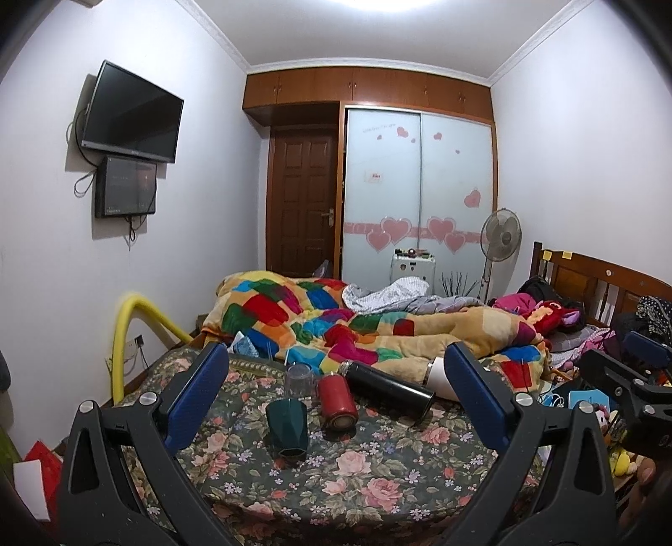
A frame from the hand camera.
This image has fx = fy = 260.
Q1. Measure the straight-line distance from the floral sheet at 369,479 to the red can-shaped cup at 336,399.
A1. 0.16 meters

Q2. distance from camera to the floral sheet at 369,479?
A2. 0.29 meters

Q3. Determine the distance from the black flask at 389,388 to the dark green cup at 287,426.
A3. 0.20 meters

Q4. Which is nearest the camera out of the dark green cup at 287,426 and the yellow rail at 119,344?
A4. The dark green cup

Q5. What depth does the camera see the spot at 274,222 at?
A5. 2.94 meters

Q6. i need the depth for the black flask at 389,388
A6. 0.44 meters

Q7. Check whether the distance from the camera to the red can-shaped cup at 336,399 is below 0.7 meters. (Y/N)
A7. Y

